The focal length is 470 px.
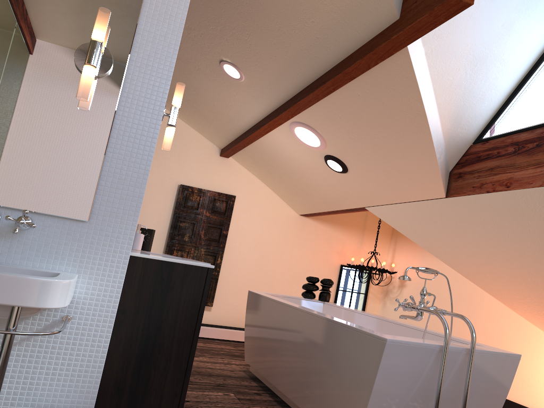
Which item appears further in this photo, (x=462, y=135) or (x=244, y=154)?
(x=244, y=154)

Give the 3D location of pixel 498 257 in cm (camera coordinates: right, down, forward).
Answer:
(150, 23, 312)

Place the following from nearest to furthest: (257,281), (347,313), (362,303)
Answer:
1. (347,313)
2. (257,281)
3. (362,303)

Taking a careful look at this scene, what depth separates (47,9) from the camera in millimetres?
1672

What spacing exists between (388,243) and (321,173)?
2235 millimetres

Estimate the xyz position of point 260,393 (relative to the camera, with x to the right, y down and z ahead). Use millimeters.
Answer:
(-81, 1209, 3325)

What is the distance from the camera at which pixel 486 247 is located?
3.17 m

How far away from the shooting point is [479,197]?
3019mm

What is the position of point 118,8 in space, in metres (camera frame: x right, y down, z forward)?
(-0.57, -0.80, 1.76)

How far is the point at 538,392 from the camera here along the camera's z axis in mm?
3806

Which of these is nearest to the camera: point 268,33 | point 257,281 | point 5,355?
point 5,355

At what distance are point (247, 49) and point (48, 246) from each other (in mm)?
2127

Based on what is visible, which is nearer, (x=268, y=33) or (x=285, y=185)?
(x=268, y=33)

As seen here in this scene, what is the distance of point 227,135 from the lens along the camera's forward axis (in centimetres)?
490

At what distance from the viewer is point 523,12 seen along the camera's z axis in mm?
2584

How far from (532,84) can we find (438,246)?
1308 mm

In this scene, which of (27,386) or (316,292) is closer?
(27,386)

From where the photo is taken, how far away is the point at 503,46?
2.70 m

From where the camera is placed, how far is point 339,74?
2731 mm

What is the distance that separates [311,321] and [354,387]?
0.61 metres

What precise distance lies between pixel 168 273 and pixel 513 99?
7.80 ft

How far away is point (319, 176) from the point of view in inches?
174

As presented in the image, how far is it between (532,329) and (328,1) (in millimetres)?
3188
